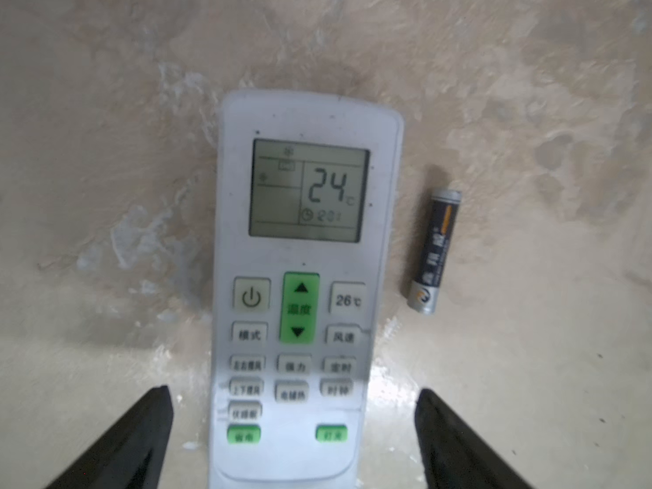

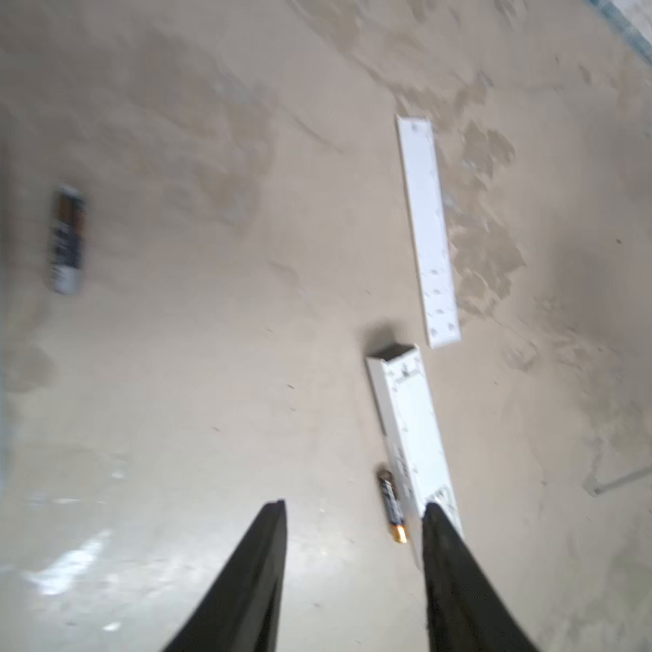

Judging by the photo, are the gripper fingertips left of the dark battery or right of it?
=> Right.
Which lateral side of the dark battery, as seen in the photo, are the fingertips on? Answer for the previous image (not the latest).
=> Left.
